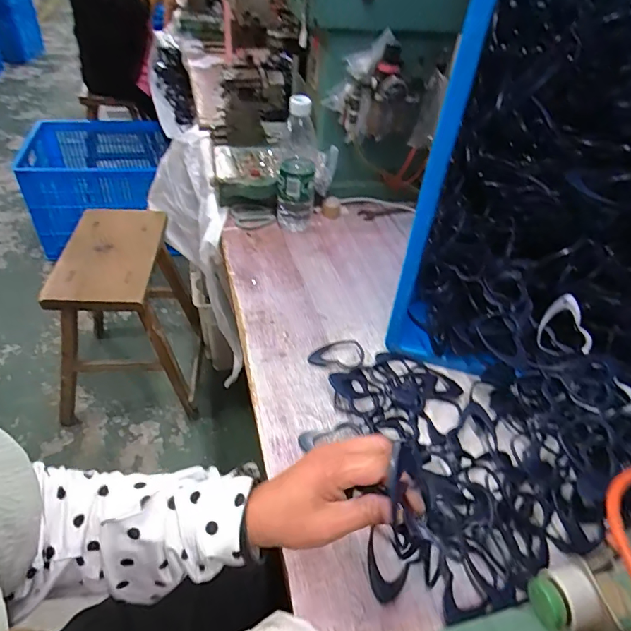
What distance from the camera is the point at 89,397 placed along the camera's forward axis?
1.387 metres

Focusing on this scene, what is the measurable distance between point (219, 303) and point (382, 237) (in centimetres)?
39.2

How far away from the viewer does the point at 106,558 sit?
1.066 ft

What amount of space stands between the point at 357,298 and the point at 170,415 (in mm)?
889

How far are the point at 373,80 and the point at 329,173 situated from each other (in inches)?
7.02

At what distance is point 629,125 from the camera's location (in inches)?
19.65

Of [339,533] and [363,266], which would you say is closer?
[339,533]

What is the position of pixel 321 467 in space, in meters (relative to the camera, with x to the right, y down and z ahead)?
(0.004, 0.106, 0.318)

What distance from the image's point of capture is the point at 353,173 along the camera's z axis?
89.9cm

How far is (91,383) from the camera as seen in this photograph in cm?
146.4

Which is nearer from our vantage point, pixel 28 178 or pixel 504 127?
pixel 504 127

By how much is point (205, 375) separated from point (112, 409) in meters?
0.291

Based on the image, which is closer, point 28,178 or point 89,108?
point 28,178

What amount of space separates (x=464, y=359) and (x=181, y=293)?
39.77 inches

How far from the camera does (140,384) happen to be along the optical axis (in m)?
1.491

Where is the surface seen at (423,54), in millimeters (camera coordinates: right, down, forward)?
(183, -443, 775)

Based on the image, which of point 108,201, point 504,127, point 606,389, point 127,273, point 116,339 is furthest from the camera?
point 108,201

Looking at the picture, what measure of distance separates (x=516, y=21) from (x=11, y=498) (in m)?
0.752

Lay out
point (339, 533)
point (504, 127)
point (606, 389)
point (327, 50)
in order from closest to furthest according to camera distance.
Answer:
point (339, 533)
point (606, 389)
point (504, 127)
point (327, 50)

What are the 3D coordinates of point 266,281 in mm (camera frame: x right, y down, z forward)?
(-80, -56, 741)

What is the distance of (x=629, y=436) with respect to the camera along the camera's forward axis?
49.3 cm

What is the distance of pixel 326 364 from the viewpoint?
61.0 cm

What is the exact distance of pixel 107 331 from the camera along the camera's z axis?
160.0 centimetres
